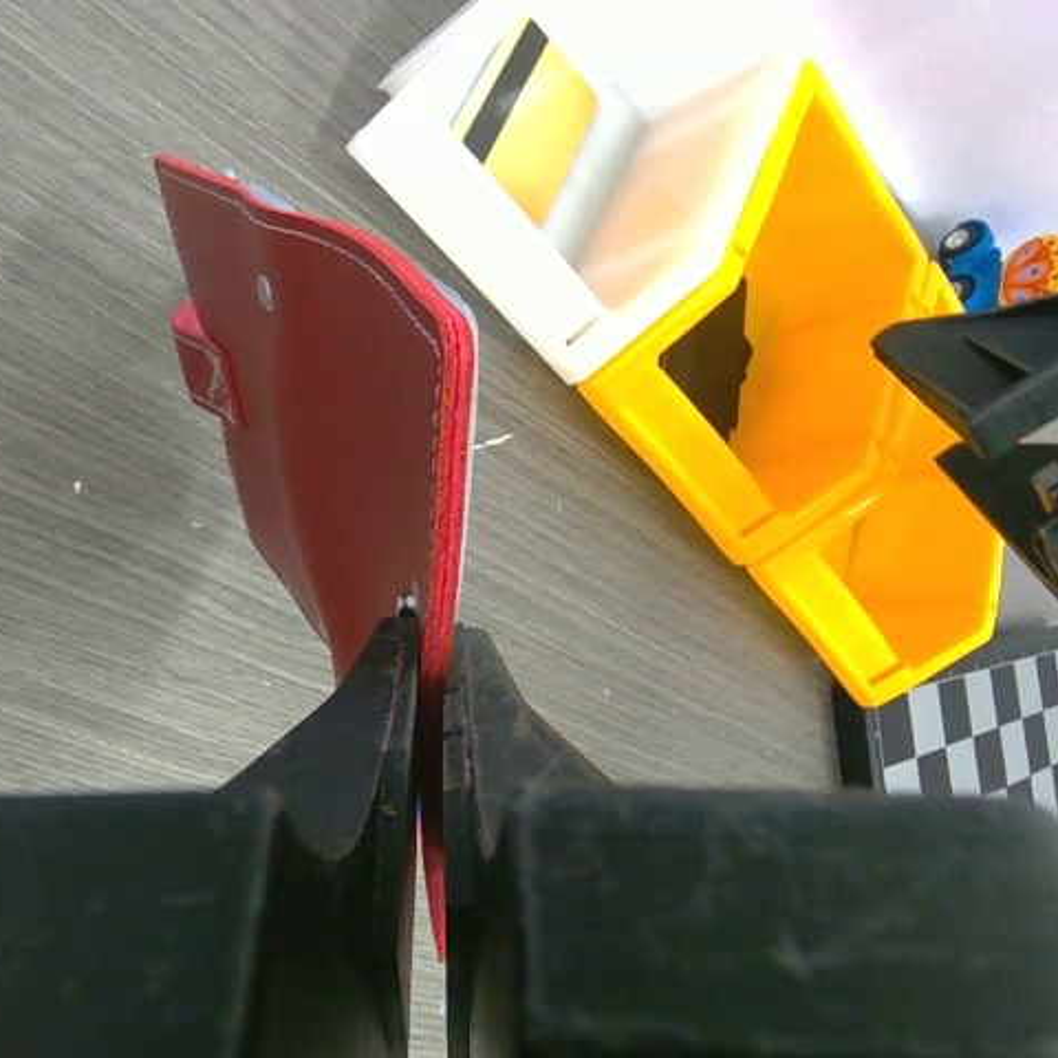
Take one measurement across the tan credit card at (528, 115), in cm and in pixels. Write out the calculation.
Physical size ≈ 5.3 cm
Opposite edges: (485, 68), (572, 162)
Size in the image = √((572 - 485)² + (162 - 68)²) = 128 px
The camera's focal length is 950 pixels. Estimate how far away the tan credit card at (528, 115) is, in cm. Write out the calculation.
Depth = focal length × physical size / size in the image = 950 × 5.3 / 128 = 39.3 cm
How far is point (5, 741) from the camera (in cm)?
24.8
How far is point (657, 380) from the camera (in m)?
0.372
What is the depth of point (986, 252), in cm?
62.6
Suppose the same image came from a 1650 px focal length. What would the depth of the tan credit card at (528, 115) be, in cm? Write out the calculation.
Depth = focal length × physical size / size in the image = 1650 × 5.3 / 128 = 68.3 cm
